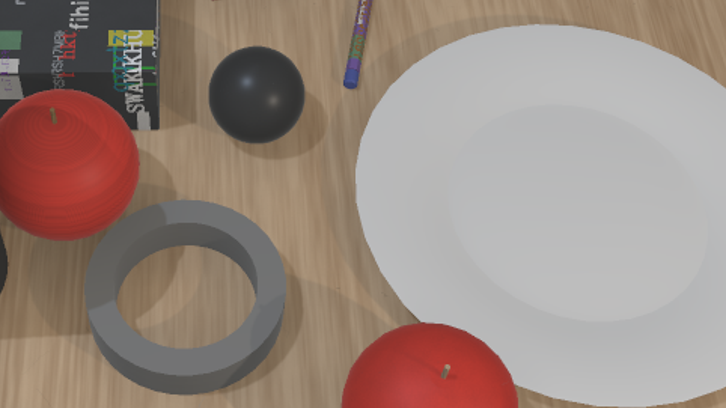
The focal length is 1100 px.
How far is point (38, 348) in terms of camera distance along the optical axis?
565 mm

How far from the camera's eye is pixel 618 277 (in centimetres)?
62.7

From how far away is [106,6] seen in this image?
0.629 m

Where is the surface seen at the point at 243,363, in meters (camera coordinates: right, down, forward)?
(-0.061, 0.081, 0.555)

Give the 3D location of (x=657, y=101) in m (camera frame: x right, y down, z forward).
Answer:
(0.180, -0.063, 0.694)

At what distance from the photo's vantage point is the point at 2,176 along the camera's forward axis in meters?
0.551

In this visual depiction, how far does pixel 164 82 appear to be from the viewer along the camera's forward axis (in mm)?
673

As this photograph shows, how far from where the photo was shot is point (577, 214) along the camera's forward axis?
648mm

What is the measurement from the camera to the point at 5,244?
59.7 cm

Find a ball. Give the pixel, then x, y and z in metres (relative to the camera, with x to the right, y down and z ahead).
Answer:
(256, 95), at (-0.059, -0.060, 0.611)

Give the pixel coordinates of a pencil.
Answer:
(360, 32)

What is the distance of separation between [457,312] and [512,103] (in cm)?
15.8

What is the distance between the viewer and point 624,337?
23.68 inches

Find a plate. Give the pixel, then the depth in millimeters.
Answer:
(586, 214), 648 millimeters

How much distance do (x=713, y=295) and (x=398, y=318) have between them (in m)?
0.174
